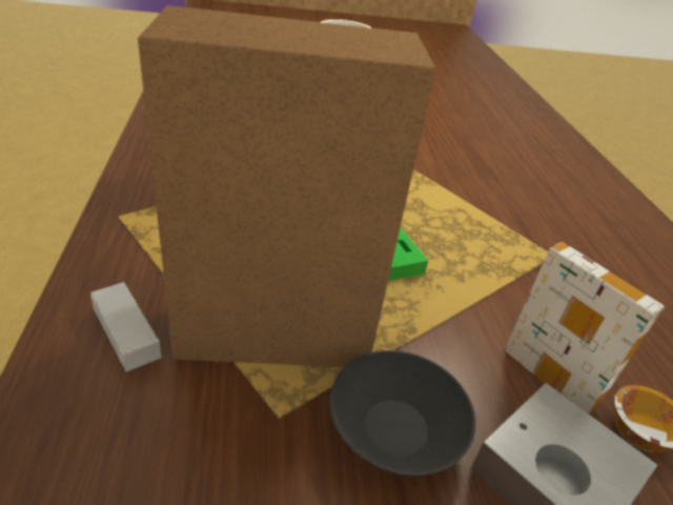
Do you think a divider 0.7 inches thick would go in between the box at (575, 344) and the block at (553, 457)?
yes
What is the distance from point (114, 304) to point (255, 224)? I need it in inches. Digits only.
6.9
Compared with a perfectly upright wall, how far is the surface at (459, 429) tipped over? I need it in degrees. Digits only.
46
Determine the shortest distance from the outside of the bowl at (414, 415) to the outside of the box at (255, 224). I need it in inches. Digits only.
0.2
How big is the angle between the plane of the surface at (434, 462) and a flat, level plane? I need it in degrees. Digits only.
44
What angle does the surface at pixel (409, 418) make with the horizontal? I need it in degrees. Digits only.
0
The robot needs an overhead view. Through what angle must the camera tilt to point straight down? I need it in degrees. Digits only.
53
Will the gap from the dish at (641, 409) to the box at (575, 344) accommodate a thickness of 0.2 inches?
yes
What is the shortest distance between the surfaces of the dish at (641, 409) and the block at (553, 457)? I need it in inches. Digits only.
1.1
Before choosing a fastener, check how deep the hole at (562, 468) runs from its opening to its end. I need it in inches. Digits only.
0.6
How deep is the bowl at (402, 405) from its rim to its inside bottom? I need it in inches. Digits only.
1.0
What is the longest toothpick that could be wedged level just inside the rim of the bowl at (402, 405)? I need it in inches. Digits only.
4.1
